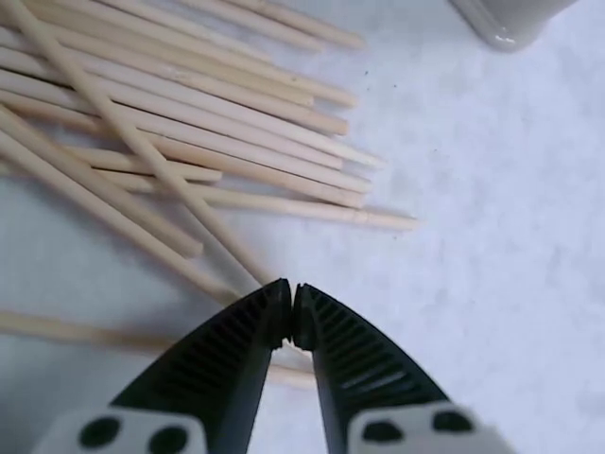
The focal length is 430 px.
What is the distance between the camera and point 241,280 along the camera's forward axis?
5.58 inches

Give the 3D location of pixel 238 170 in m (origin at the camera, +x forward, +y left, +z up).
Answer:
(0.139, 0.024, 0.018)

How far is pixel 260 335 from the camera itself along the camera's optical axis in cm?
10.7

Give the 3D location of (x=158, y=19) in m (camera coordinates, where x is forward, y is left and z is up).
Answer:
(0.137, 0.049, 0.066)

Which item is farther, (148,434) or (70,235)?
(70,235)

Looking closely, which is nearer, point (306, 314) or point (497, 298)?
point (306, 314)

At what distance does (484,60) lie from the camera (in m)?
0.177

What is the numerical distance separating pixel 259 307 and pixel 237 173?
4.6cm

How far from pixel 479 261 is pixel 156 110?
0.427ft

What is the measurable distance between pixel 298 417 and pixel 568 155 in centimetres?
15.7

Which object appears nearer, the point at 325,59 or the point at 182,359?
the point at 182,359

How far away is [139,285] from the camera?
131 mm

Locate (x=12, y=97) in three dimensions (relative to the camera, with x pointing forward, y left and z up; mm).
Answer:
(120, 85, 37)

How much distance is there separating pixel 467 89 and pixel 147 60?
0.121 m

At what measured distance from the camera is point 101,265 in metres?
0.129

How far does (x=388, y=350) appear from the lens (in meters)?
0.100

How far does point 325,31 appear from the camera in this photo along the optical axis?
155 millimetres

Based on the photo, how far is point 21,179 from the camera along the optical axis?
0.406 feet

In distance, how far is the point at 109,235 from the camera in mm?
130

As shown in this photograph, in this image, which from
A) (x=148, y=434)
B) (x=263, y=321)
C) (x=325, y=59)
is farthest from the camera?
(x=325, y=59)

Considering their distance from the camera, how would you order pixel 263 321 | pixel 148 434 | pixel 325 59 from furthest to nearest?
pixel 325 59 → pixel 263 321 → pixel 148 434

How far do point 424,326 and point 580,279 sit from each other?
3.09 inches
